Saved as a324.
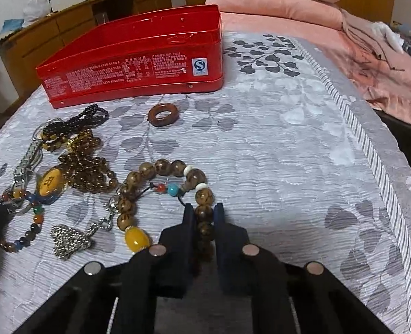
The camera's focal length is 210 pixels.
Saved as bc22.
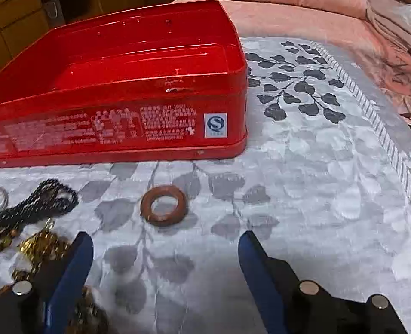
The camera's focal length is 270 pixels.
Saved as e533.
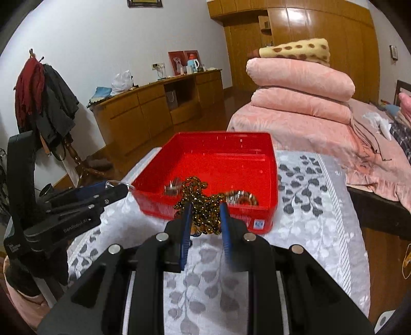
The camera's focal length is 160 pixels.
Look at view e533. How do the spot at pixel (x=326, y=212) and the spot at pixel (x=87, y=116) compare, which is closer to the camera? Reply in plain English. Between the spot at pixel (x=326, y=212) and the spot at pixel (x=87, y=116), the one more in the foreground is the spot at pixel (x=326, y=212).
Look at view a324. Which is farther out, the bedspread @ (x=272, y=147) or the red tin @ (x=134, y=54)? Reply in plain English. From the camera's viewpoint, the farther of the bedspread @ (x=272, y=147) and the red tin @ (x=134, y=54) is the red tin.
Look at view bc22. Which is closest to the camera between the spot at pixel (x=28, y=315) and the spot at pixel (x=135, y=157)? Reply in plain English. In the depth comparison of the spot at pixel (x=28, y=315) and the spot at pixel (x=135, y=157), the closer one is the spot at pixel (x=28, y=315).
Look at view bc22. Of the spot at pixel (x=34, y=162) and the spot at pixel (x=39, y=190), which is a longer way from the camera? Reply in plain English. Ranking the spot at pixel (x=34, y=162) and the spot at pixel (x=39, y=190) by depth, the farther comes out as the spot at pixel (x=34, y=162).
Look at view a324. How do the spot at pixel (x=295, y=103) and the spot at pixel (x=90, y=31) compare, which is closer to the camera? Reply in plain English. In the comparison between the spot at pixel (x=295, y=103) and the spot at pixel (x=90, y=31), the closer to the camera is the spot at pixel (x=295, y=103).
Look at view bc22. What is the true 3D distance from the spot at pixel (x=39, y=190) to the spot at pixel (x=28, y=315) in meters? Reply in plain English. The spot at pixel (x=39, y=190) and the spot at pixel (x=28, y=315) are 0.13 m apart.
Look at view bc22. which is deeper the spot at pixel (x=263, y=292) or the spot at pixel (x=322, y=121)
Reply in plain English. Measured from the camera, the farther of the spot at pixel (x=263, y=292) and the spot at pixel (x=322, y=121) is the spot at pixel (x=322, y=121).
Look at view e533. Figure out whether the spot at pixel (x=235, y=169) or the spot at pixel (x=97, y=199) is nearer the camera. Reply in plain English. Comparing the spot at pixel (x=97, y=199) and the spot at pixel (x=235, y=169), the smaller distance from the camera belongs to the spot at pixel (x=97, y=199).
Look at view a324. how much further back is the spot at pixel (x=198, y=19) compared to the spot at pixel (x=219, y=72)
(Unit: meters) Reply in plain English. Subtracting the depth of the spot at pixel (x=219, y=72) from that of the spot at pixel (x=198, y=19) gives 0.12 m.
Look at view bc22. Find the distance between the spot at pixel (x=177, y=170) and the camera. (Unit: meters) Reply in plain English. The spot at pixel (x=177, y=170) is at a depth of 0.19 m.
